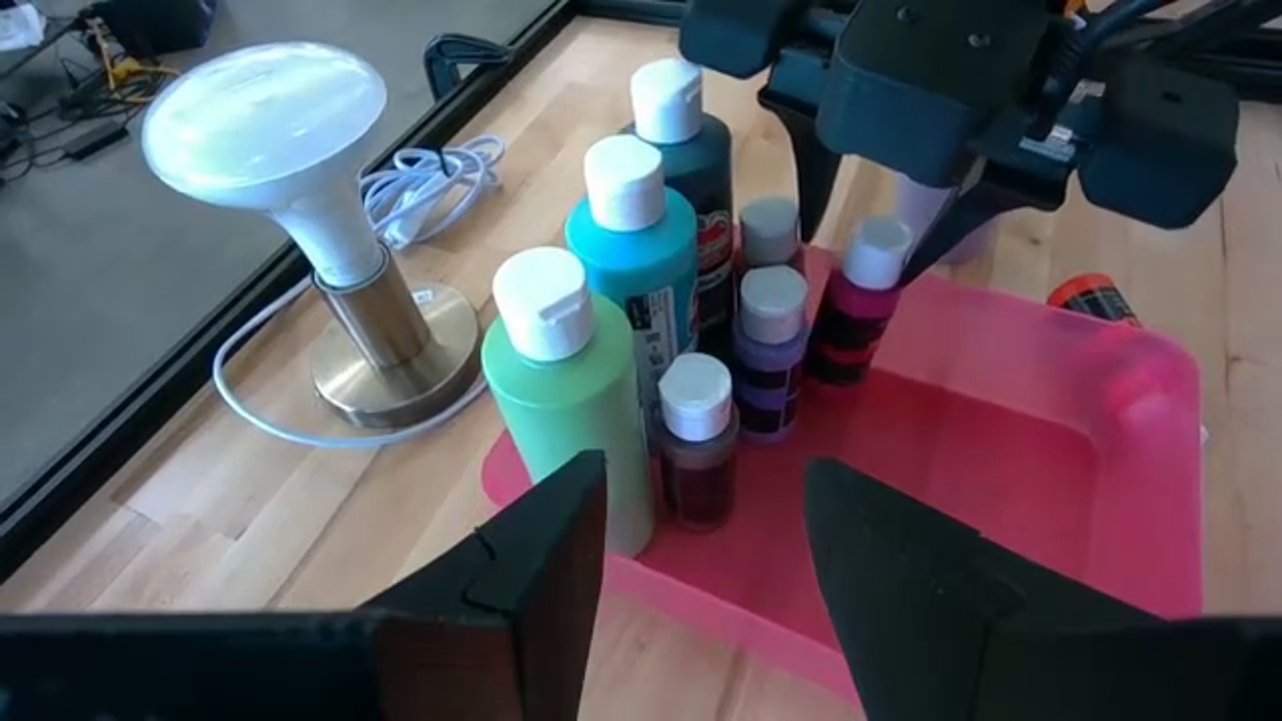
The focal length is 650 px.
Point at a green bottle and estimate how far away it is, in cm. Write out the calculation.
Pixel: (557, 357)
Edge pixels: (500, 411), (638, 395)
Size in pixels = √((638 − 500)² + (411 − 395)²) = 139 px
Real size ≈ 4.4 cm
Distance from the camera = focal length × real size ÷ size in pixels = 650 × 4.4 ÷ 139 = 20.6 cm
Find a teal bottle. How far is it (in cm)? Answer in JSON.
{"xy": [629, 227], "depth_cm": 22.5}
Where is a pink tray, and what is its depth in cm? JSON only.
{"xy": [1016, 417], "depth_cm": 33.1}
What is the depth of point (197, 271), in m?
1.784
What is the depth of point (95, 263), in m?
1.833
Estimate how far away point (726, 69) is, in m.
0.243
